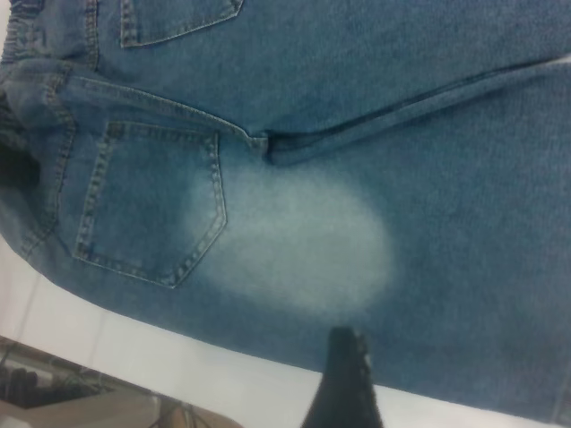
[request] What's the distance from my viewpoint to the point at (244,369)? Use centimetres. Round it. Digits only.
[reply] 36
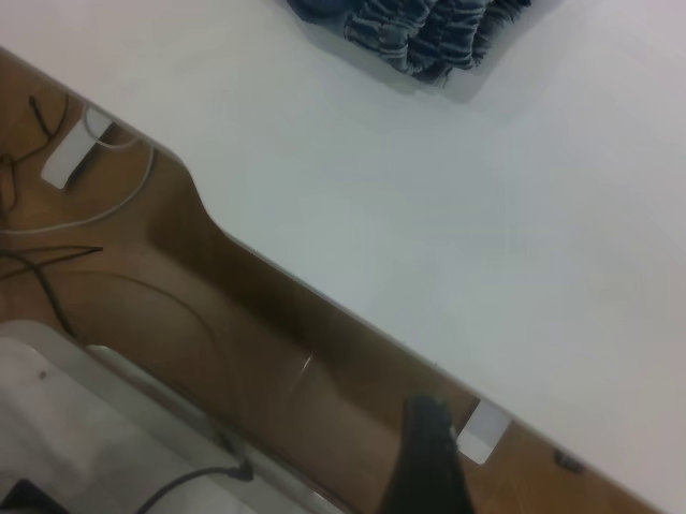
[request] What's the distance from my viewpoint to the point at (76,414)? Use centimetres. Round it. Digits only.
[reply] 62
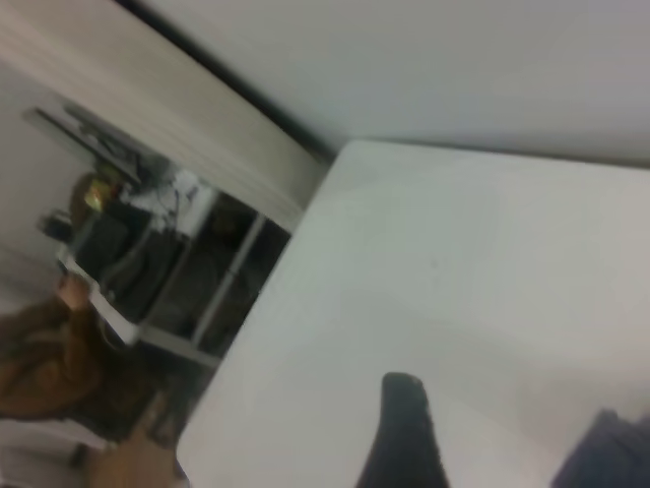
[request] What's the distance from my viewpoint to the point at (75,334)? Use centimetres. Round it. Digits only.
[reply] 212
